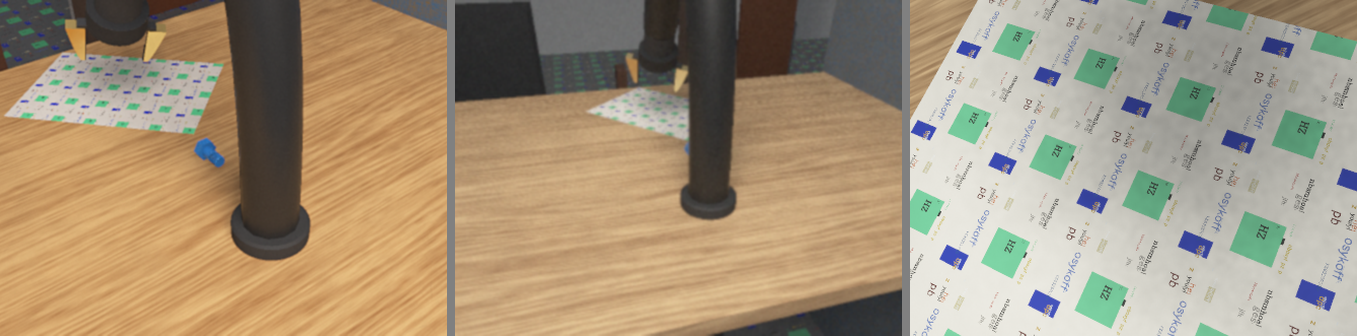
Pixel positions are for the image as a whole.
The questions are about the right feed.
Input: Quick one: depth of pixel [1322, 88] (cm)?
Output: 21.4 cm.
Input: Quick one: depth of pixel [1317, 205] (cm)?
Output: 19.8 cm.
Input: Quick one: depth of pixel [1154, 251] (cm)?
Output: 20.1 cm.
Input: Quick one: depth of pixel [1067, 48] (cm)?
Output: 24.0 cm.
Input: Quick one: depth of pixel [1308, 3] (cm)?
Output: 22.9 cm.
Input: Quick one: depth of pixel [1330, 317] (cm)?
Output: 18.4 cm.
